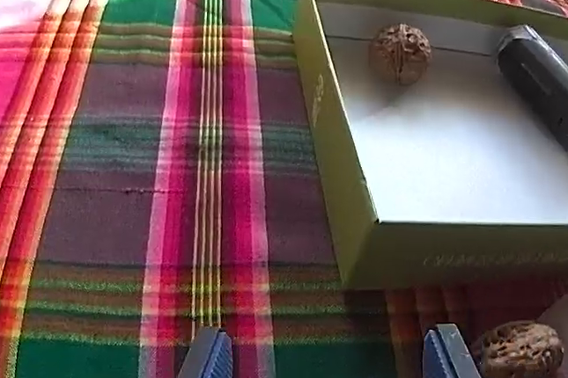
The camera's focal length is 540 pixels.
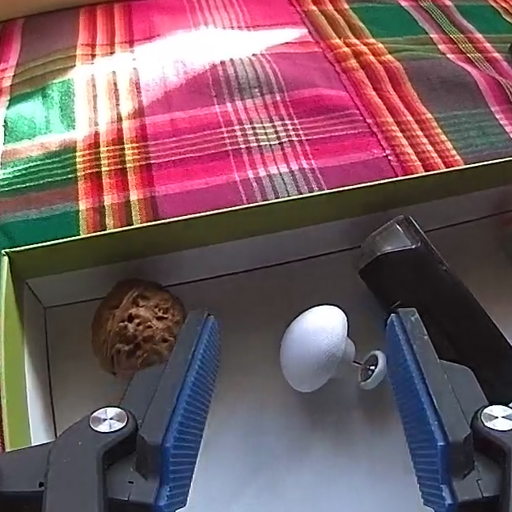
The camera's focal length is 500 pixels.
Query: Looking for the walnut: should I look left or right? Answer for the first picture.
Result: right
